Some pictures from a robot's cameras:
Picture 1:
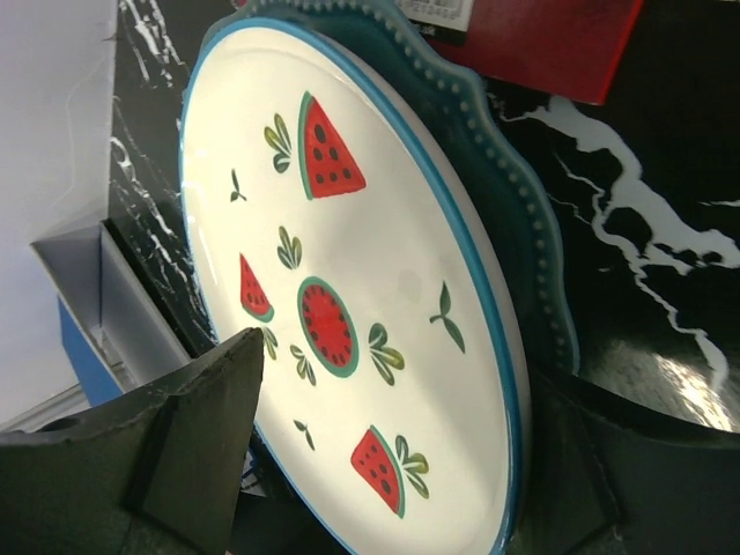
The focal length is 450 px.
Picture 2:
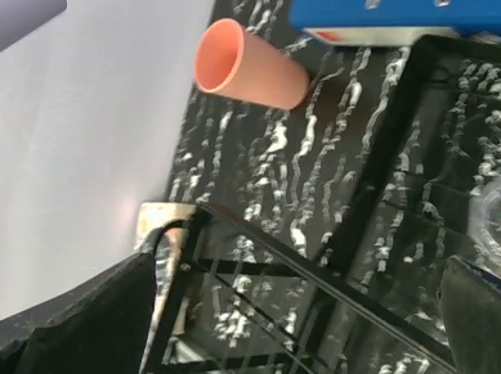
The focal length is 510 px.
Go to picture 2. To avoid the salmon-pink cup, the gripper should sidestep right.
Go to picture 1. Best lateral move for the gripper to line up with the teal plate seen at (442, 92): right.
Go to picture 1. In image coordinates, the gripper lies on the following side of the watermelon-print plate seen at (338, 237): right.
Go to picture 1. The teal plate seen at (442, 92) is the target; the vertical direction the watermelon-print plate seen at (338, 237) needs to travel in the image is up.
